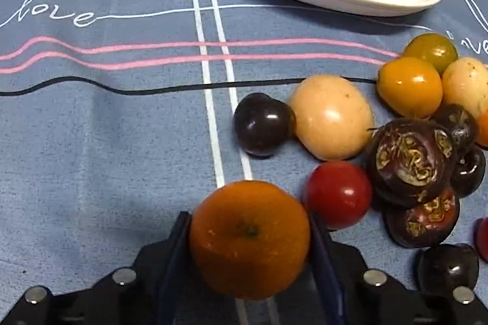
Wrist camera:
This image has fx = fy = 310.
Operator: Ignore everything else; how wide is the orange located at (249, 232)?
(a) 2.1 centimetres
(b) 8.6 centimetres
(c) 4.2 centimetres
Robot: (c)
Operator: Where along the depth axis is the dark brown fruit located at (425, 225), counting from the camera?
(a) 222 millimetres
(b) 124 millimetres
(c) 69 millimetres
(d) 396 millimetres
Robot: (b)
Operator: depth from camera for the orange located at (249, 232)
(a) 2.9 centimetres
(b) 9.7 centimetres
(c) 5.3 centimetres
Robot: (b)
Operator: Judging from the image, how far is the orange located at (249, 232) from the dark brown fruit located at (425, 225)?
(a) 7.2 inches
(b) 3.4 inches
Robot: (b)
